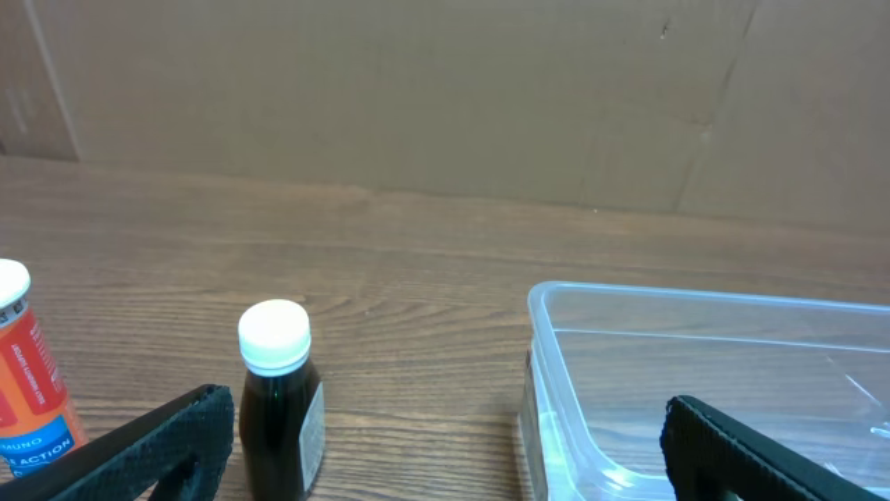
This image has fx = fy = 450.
Question: Tell me: which way should the gripper move sideways to line up with the dark bottle, left or right?
Answer: left

Question: Is it true that advancing the gripper 2 in would make its fingertips undershoot the white cap at [273, 324]?
Answer: yes

Question: Tell me if the white cap at [273, 324] is on the right or left side of the gripper as shown in the photo.
Answer: left

Question: Is the gripper's fingertip position past the dark bottle after moving 6 in forward?
Answer: yes

Question: Moving the white cap at [273, 324] toward the dark bottle: up or down, as seen in the picture?
Answer: down

